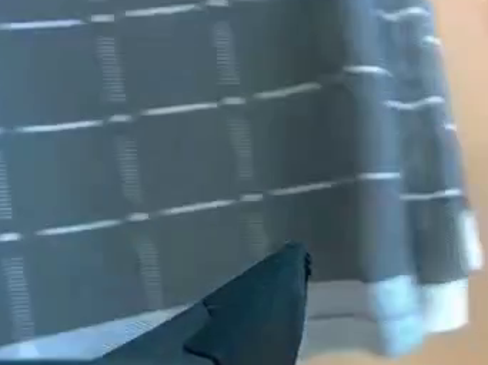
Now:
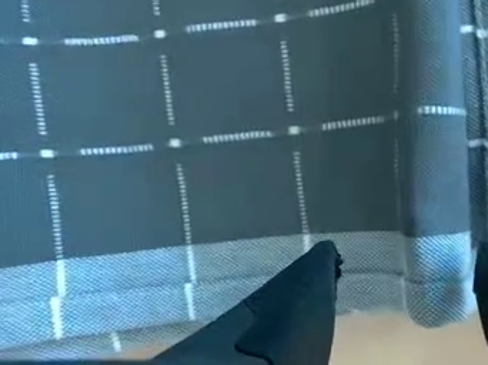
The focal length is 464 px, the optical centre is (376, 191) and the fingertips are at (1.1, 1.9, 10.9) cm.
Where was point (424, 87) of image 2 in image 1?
[365, 156]
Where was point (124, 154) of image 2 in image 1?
[87, 231]
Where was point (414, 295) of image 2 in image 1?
[372, 333]
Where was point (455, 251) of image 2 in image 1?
[405, 291]
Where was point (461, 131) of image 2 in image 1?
[398, 189]
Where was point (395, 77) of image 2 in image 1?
[342, 147]
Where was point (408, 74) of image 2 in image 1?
[349, 143]
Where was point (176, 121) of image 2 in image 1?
[137, 196]
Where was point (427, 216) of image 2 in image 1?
[378, 262]
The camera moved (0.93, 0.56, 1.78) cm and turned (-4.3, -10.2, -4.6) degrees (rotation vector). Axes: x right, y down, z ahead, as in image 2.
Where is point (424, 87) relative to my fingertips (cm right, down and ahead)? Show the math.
Match in image 1: (365, 156)
Lens distortion: small
Corrected for the turn = (365, 156) rotated by (4.3, 10.2, 4.6) degrees = (453, 123)
Shift in y = 123 − 87 = 36 px
Pixels from centre = 123 − 191 = -68 px
Depth = (focal length × move down − pixels from centre × move ahead) / shift = (464 × 0.56 − (-68) × 1.78) / 36 = (259.84 − (-121.04)) / 36 = 380.88 / 36 = 10.6 cm
Right of the camera = (x − centre x) × depth / focal length = (424 − 376) × 10.6 / 464 = 1.1 cm
Down from the camera = (y − centre y) × depth / focal length = (87 − 191) × 10.6 / 464 = -2.4 cm
Offset = (right, down, depth) − fingertips = (1.1, -2.4, 10.6) − (1.1, 1.9, 10.9) = (0.0, -4.3, -0.3) cm
Between the fingers? no
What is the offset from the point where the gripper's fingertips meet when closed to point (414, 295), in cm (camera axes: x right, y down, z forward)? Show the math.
Match in image 1: (372, 333)
Lens distortion: small
Corrected for the turn = (372, 333) rotated by (4.3, 10.2, 4.6) degrees = (445, 300)
Shift in x = 445 − 414 = 31 px
Pixels from centre = 445 − 376 = 69 px
Depth = (focal length × move right − pixels from centre × move ahead) / shift = (464 × 0.93 − 69 × 1.78) / 31 = (431.52 − 122.82) / 31 = 308.7 / 31 = 10.0 cm
Right of the camera = (x − centre x) × depth / focal length = (414 − 376) × 10.0 / 464 = 0.8 cm
Down from the camera = (y − centre y) × depth / focal length = (295 − 191) × 10.0 / 464 = 2.2 cm
Offset = (right, down, depth) − fingertips = (0.8, 2.2, 10.0) − (1.1, 1.9, 10.9) = (-0.3, 0.3, -0.9) cm
Between the fingers? yes
